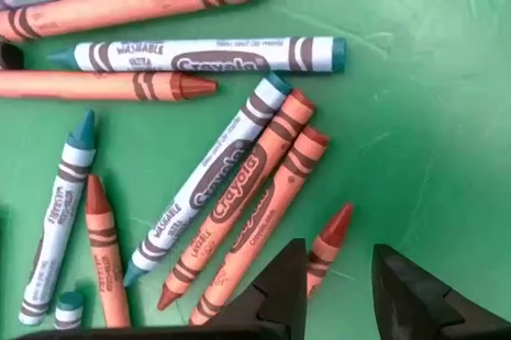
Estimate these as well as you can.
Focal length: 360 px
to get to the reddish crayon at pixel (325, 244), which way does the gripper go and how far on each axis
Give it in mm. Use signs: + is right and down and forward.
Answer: (-5, -4, 3)
